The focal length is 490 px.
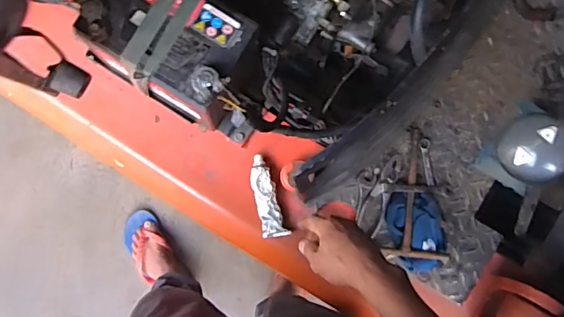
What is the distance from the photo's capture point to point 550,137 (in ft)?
1.010

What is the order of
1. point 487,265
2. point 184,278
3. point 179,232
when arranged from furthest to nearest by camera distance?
1. point 179,232
2. point 184,278
3. point 487,265

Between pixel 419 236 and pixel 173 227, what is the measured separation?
0.778 m

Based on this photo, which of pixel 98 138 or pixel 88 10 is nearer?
pixel 88 10

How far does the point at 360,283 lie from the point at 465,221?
313mm

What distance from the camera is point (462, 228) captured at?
30.43 inches

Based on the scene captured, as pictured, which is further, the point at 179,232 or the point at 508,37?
the point at 179,232

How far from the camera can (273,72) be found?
72.3 cm

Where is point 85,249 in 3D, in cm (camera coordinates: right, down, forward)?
(-52.8, 24.4, 131.8)

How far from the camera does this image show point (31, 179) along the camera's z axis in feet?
4.265

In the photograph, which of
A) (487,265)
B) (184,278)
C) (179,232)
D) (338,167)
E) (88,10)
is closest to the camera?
(88,10)

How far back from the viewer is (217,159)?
78.8 cm

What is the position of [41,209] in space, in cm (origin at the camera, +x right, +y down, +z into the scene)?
(-64.1, 13.6, 130.8)

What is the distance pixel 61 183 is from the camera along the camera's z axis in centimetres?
131.4

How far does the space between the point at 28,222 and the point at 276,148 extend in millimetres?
857

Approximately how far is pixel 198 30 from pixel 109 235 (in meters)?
0.907

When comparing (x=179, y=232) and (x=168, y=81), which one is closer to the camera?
(x=168, y=81)

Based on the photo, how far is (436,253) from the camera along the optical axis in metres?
0.748

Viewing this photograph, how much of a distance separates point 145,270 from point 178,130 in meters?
0.612

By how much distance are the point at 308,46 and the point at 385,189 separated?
254 mm

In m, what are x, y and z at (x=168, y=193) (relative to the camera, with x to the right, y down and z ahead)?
(-0.184, 0.056, 0.799)

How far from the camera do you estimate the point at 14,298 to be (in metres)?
1.284

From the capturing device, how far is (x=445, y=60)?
0.636 m
